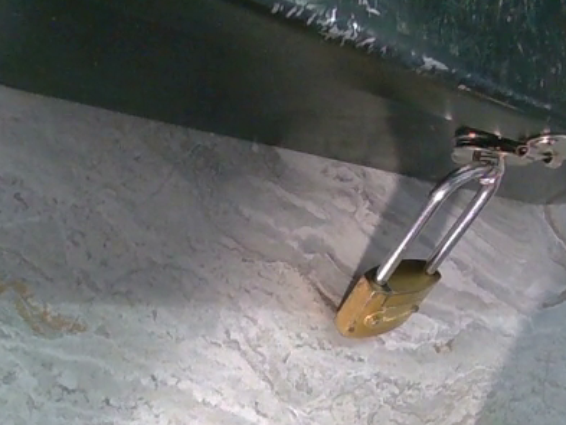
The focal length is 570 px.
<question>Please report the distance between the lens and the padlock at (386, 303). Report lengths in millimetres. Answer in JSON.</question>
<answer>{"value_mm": 176}</answer>
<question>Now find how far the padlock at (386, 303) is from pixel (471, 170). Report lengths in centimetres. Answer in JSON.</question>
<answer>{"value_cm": 5.1}</answer>
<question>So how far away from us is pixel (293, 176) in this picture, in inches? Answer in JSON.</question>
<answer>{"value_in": 7.3}</answer>
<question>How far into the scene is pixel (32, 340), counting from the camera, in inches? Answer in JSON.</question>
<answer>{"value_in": 5.5}</answer>
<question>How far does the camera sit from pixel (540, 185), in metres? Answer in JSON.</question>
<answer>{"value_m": 0.200}</answer>
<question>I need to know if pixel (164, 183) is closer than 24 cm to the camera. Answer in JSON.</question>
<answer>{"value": true}</answer>
